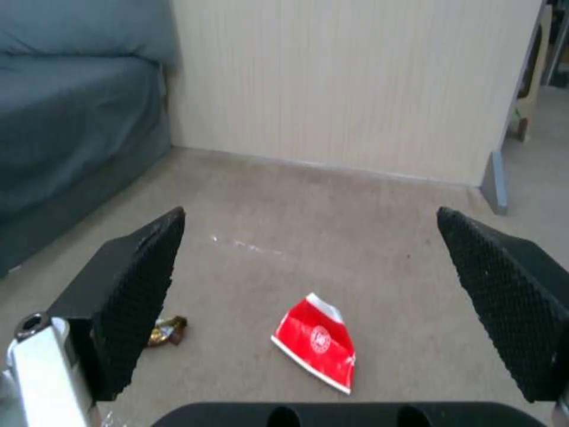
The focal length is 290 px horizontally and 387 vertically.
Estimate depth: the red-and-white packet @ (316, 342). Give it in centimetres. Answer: 53.9 centimetres
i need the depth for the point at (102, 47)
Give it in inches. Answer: 38.7 inches
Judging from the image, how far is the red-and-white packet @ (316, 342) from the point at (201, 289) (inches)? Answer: 10.7 inches
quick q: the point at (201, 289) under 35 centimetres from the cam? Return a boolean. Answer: False
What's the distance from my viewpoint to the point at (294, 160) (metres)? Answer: 1.143 metres
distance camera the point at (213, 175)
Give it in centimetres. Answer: 104.7 centimetres
